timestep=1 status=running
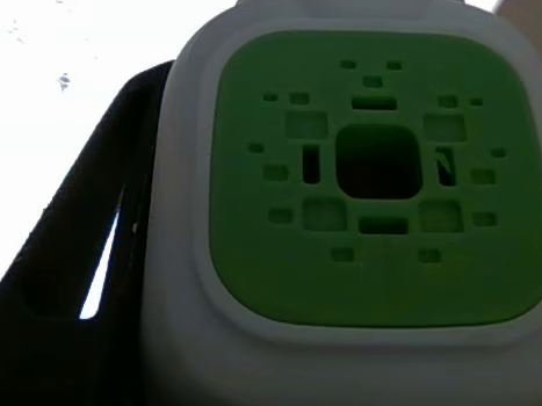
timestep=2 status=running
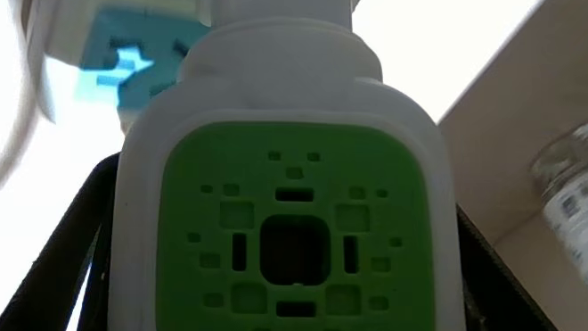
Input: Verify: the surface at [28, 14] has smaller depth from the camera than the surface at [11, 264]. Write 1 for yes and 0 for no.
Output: 1
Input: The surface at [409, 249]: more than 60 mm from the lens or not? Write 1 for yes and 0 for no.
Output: 1
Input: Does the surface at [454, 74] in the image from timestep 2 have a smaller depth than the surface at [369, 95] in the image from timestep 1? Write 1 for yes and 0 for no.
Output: 0
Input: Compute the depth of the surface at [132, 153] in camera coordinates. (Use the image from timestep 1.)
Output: 99 mm
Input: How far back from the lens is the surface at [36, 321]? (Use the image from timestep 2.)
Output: 75 mm
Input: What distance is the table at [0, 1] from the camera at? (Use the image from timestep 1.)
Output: 202 mm
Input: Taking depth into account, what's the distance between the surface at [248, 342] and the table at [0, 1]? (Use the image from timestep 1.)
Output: 161 mm
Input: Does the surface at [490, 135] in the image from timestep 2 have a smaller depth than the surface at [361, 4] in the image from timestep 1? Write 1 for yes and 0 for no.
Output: 0
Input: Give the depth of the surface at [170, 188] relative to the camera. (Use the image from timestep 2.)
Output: 78 mm
